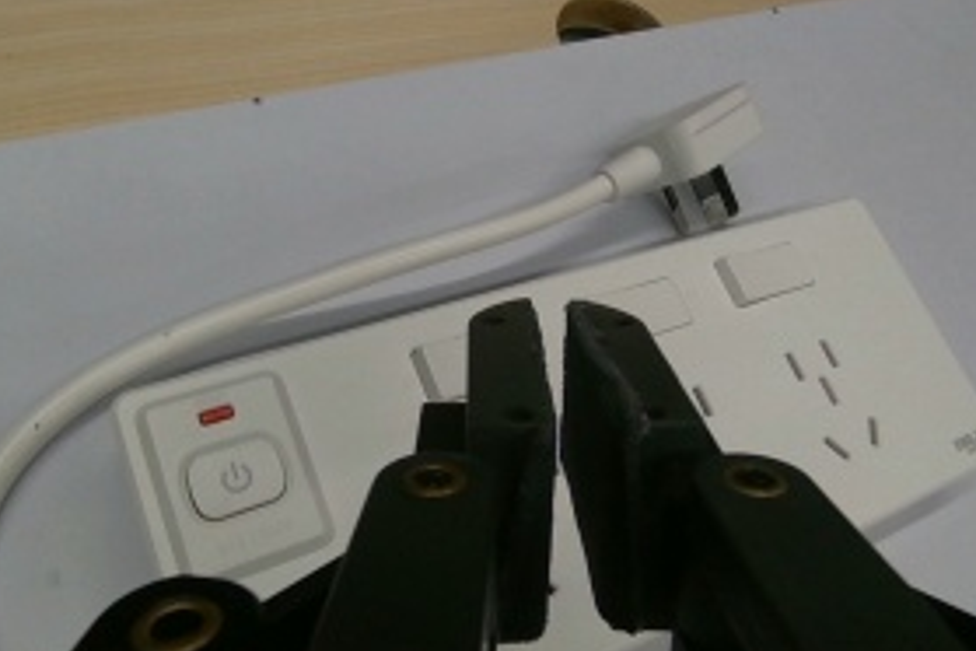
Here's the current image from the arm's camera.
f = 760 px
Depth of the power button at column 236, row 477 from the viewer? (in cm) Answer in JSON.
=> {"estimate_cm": 14.8}
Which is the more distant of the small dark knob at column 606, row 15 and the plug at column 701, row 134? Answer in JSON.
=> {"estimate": "small dark knob"}
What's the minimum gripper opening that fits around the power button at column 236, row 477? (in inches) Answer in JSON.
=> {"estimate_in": 0.7}
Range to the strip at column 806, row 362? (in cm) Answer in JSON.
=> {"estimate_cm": 20.0}
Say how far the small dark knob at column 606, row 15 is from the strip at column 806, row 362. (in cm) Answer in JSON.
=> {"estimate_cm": 18.0}
